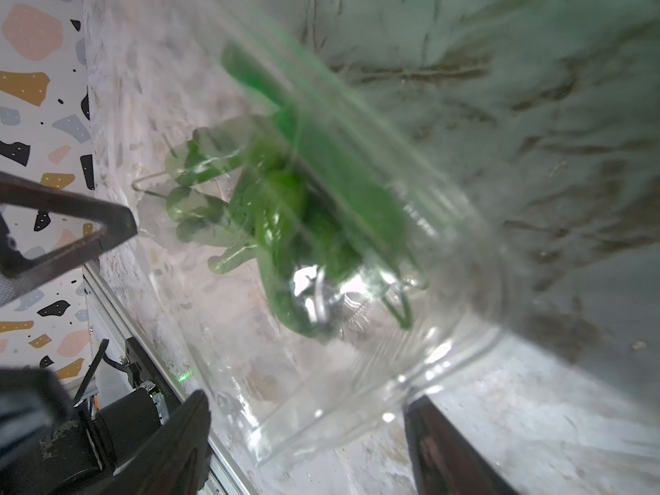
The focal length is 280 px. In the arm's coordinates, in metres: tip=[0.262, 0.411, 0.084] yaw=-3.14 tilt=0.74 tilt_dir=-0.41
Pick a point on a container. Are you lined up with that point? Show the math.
Container: pixel (313, 358)
Going straight down, the gripper lands at: (386, 334)
Error right in the image ~ -0.048 m
Error up in the image ~ -0.032 m
Image right, in the arm's axes = (cos(yaw), sin(yaw)) = (cos(-3.14), sin(-3.14)) = (-1.000, -0.002)
Image up, in the arm's axes = (-sin(yaw), cos(yaw)) = (0.002, -1.000)
Move = error right * image right + error up * image up = -0.048 * (-1.000, -0.002) + (-0.032) * (0.002, -1.000) = (0.048, 0.032) m
New position = tip + move = (0.262, 0.411) + (0.048, 0.032) = (0.310, 0.443) m
Distance to move = sqrt(0.048**2 + 0.032**2) = 0.058 m
Lined up (within 0.02 m)? 0.058 >= 0.02, so no
